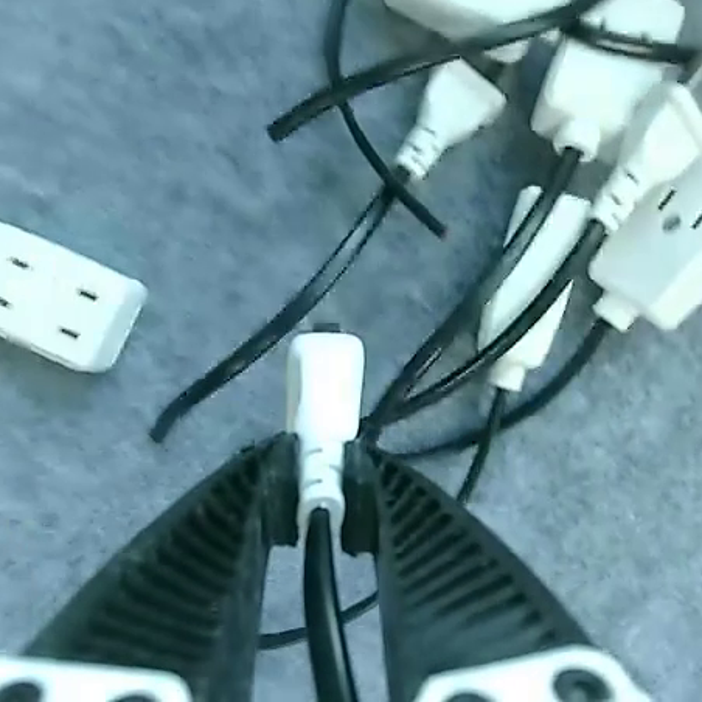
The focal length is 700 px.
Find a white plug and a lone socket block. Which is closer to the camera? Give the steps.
White plug: pixel (325, 384), depth ≈ 13.4 cm
Lone socket block: pixel (44, 292), depth ≈ 20.2 cm
Comparison: 13.4 < 20.2
Answer: white plug
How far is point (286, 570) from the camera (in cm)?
22.1
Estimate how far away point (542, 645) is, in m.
0.082
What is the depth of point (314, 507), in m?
0.117
